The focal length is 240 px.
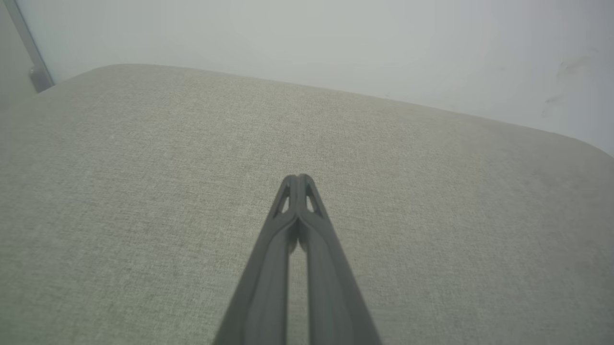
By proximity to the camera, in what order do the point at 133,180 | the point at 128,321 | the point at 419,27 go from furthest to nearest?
the point at 419,27
the point at 133,180
the point at 128,321

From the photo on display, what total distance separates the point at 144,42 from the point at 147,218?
0.625 metres

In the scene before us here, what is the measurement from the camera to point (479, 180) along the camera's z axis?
279mm

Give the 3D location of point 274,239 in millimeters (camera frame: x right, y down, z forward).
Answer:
(-9, 23, 72)

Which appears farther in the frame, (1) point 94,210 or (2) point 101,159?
(2) point 101,159

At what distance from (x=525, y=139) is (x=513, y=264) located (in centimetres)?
31.1

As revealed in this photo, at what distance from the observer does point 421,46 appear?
1.901 feet

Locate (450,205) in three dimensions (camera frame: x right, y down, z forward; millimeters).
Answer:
(152, 43, 243)

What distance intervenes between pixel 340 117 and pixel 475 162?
0.192m

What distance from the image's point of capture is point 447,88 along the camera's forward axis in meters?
0.645

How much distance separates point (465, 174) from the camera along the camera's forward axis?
0.285 meters

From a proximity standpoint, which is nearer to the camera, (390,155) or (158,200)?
(158,200)

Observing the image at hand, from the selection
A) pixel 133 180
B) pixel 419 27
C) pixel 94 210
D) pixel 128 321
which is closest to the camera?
pixel 128 321

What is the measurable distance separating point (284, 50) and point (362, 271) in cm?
56.8

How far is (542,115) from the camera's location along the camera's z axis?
677mm

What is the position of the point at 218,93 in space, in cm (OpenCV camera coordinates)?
(-13.6, -11.1, 36.5)

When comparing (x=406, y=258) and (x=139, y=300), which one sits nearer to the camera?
(x=139, y=300)

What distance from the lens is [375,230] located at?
0.209m

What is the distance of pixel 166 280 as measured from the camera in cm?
15.7

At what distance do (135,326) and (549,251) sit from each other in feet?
1.165

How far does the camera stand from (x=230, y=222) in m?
0.194

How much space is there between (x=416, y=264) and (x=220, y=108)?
296mm

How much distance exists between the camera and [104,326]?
13.5cm
